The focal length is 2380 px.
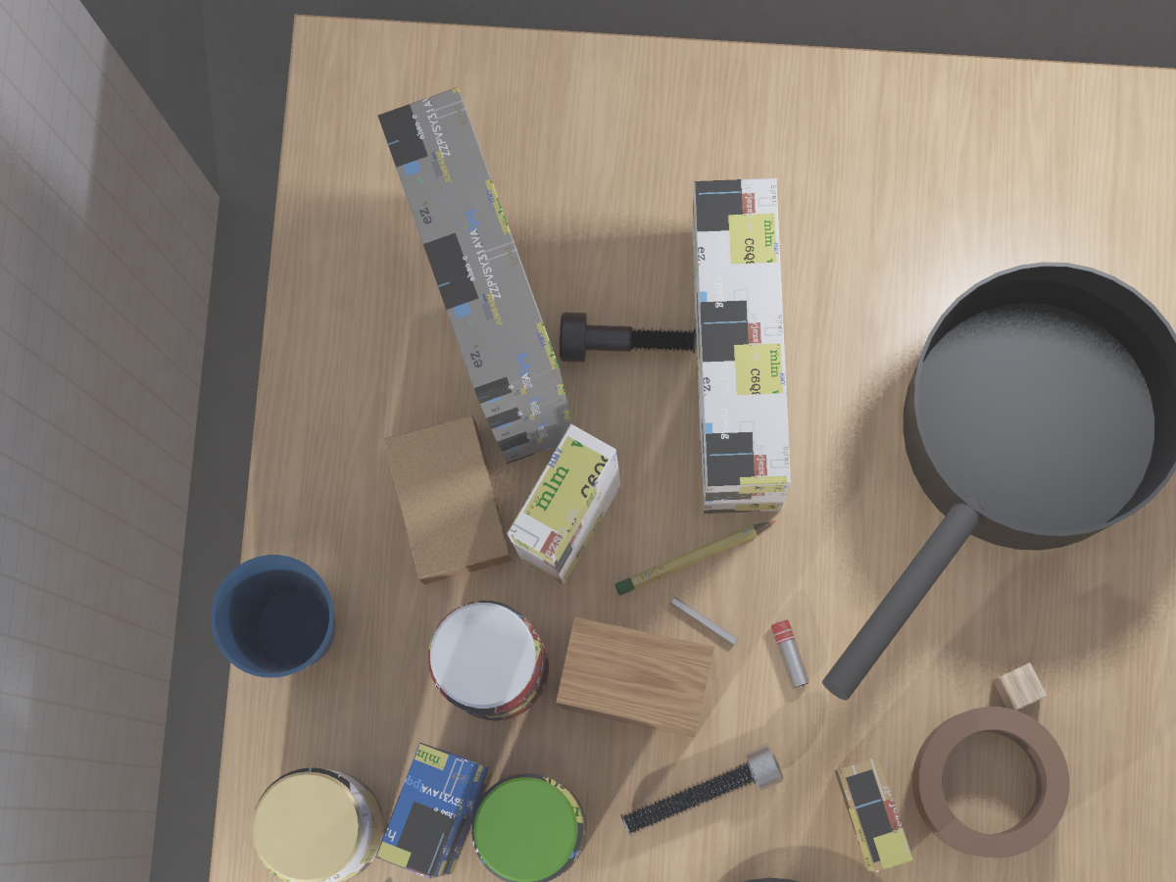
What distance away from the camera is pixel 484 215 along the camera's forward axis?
1.558 metres

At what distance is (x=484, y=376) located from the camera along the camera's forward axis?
1.540 meters

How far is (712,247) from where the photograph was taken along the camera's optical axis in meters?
1.697

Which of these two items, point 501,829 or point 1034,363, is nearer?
point 501,829

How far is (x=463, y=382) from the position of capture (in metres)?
1.839

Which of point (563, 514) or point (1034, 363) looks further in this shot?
point (1034, 363)

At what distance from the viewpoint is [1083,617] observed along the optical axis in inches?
70.65

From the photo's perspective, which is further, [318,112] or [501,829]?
[318,112]

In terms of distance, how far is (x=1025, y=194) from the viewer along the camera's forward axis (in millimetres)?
1848

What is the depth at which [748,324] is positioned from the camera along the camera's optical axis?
1.687 metres

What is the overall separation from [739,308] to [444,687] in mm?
339

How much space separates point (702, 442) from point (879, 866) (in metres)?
0.333

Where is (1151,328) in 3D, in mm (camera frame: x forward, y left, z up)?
(1743, -413, 82)

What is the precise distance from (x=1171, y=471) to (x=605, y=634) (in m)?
0.420

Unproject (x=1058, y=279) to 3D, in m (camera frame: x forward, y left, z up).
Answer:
(1.757, -0.348, 0.119)

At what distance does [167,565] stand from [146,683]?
127 millimetres

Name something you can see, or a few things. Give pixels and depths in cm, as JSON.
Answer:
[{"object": "jar", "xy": [488, 661], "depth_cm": 166.2}, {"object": "box", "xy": [740, 346], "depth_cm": 168.5}]

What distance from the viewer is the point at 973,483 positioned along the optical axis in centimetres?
180.9
